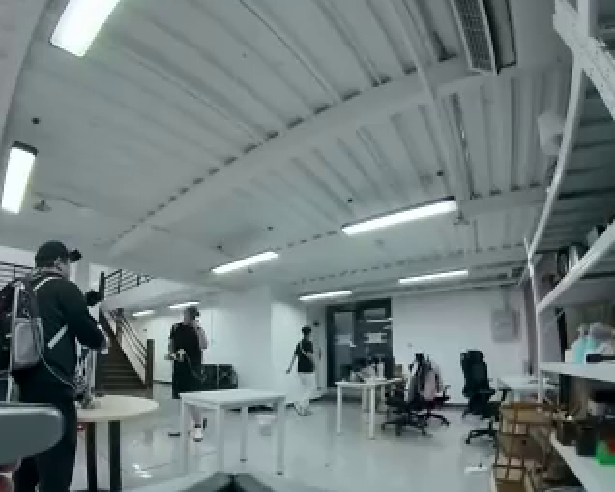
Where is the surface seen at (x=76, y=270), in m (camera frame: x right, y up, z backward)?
(-3.543, -0.184, -3.658)

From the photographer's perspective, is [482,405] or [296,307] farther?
[296,307]

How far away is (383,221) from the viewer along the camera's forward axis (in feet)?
10.328

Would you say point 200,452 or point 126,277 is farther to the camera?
point 126,277

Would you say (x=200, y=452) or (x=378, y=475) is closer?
(x=378, y=475)

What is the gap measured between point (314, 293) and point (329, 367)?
4.751ft

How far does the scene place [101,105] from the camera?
1.808 m

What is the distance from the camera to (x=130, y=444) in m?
2.303

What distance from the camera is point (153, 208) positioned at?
3.221m

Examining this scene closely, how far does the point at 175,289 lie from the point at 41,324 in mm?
4032

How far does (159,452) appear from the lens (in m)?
2.248

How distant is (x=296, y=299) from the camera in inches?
217.68

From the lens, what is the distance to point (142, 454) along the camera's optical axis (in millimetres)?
2107

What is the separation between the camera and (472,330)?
513.2 cm

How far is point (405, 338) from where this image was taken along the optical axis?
5.356 metres

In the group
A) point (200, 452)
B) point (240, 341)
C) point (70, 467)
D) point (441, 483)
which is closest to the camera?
point (70, 467)

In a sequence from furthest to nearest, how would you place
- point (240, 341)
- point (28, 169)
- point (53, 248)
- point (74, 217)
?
point (240, 341) > point (74, 217) > point (28, 169) > point (53, 248)

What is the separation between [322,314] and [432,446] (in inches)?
120.67

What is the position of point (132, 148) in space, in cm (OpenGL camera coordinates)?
(-145.1, 93.4, -228.9)

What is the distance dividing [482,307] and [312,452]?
4.181 m

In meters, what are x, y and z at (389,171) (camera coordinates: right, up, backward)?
(0.818, 0.748, -3.042)

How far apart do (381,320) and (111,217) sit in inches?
186.07

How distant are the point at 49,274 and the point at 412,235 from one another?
434.9 cm
